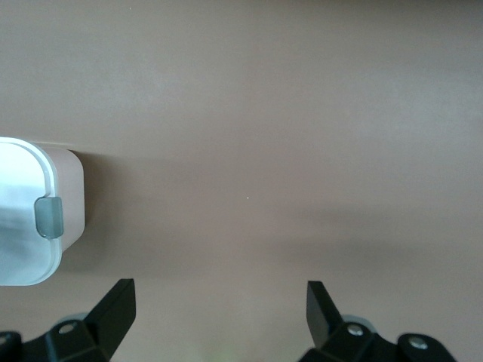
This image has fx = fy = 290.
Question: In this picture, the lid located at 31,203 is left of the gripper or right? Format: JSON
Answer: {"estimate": "left"}

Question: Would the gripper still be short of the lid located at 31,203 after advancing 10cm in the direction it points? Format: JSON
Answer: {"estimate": true}

